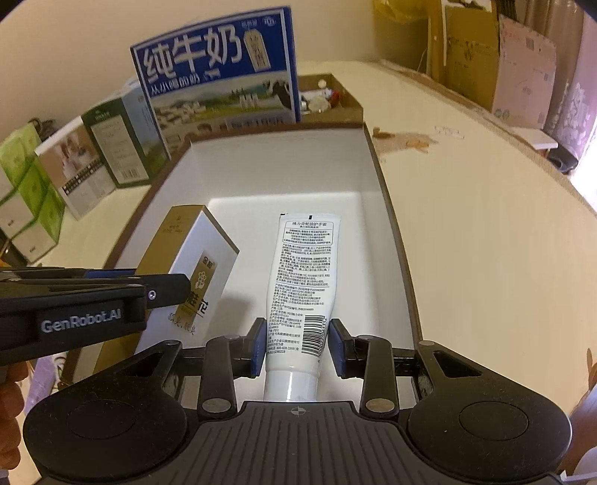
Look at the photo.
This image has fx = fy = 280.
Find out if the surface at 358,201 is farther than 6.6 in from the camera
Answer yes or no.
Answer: yes
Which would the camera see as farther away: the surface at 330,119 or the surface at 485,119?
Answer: the surface at 485,119
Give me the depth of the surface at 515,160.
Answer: roughly 18 in
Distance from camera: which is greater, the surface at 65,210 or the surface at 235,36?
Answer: the surface at 65,210
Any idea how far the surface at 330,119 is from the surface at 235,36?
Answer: roughly 11 in
